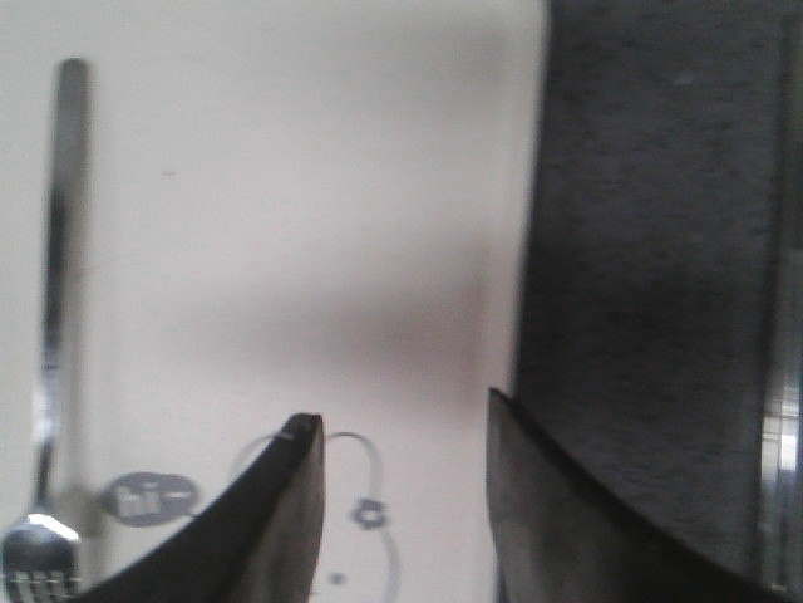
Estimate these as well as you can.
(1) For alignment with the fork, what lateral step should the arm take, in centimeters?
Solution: left by 11.0 cm
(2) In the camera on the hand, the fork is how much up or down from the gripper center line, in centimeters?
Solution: down by 6.8 cm
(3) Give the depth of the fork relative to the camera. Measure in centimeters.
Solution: 18.7 cm
